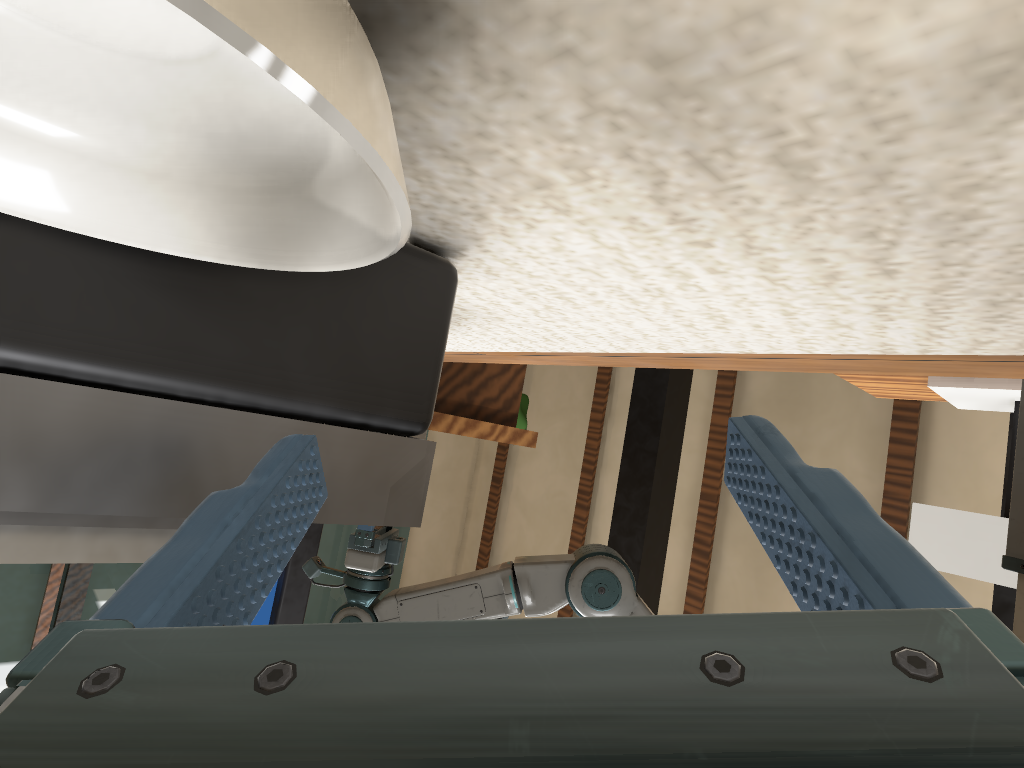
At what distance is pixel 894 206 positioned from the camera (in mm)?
170

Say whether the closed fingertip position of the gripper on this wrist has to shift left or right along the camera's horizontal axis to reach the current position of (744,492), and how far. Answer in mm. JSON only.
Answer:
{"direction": "right", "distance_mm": 55}

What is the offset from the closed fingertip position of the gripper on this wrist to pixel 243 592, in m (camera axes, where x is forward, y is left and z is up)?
(-0.043, 0.057, -0.022)

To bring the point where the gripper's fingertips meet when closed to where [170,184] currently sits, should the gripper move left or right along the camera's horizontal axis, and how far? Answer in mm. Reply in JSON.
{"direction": "left", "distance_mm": 106}

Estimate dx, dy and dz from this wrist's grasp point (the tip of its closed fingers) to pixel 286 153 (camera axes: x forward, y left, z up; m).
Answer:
(0.002, 0.065, 0.085)

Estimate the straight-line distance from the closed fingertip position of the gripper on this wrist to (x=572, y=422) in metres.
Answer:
4.049

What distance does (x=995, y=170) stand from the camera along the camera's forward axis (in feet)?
0.472

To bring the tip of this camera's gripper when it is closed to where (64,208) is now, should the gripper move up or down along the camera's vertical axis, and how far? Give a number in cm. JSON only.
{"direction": "up", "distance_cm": 7.2}

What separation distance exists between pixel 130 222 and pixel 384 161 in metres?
0.130

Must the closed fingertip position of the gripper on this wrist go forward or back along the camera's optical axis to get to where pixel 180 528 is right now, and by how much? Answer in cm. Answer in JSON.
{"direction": "back", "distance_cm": 4.2}

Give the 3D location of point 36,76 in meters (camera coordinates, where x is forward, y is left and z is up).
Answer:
(0.154, 0.124, 0.080)

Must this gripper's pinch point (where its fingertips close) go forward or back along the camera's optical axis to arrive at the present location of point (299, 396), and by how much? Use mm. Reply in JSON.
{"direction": "forward", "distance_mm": 70}

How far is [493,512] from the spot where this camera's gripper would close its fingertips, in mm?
4397

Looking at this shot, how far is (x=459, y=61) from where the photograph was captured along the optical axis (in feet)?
0.455

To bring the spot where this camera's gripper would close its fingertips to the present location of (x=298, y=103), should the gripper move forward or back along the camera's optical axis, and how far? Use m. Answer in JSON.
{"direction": "back", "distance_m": 0.019}

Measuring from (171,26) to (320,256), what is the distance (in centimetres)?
6.1

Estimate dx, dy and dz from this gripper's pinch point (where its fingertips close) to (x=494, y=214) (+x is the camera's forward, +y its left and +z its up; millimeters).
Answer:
(67, 9, 86)

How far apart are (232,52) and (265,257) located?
0.059 metres

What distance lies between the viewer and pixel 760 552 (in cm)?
305.6

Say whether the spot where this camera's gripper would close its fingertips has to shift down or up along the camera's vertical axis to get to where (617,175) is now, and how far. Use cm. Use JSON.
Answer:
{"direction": "up", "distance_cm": 8.4}
